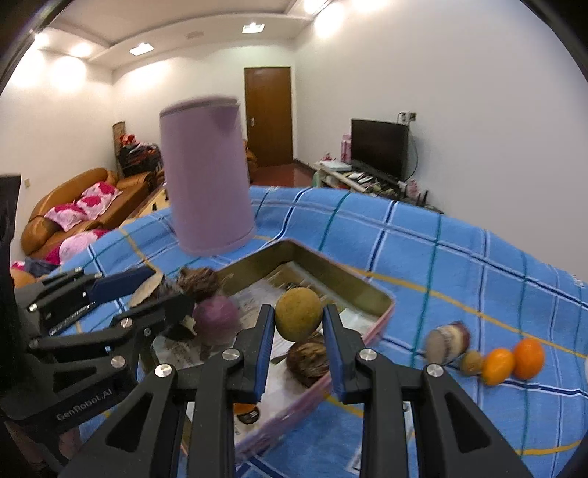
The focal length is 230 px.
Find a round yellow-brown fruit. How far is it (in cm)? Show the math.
Position in the image: (298, 318)
Endpoints: (297, 287), (301, 341)
Span in pixels = sqrt((301 - 297)**2 + (341 - 287)**2) = 54 px
Physical span ~ 2.8 cm
Depth = focal length * physical span / span in pixels = 230 * 2.8 / 54 = 11.9 cm
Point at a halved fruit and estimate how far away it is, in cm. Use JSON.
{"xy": [447, 340], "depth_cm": 15.1}
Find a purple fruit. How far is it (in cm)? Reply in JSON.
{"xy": [215, 320], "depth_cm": 16.7}
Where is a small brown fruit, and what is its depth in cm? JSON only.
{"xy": [471, 362], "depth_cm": 14.0}
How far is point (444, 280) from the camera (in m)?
0.232
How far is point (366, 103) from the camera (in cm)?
177.9
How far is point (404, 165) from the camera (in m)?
1.432
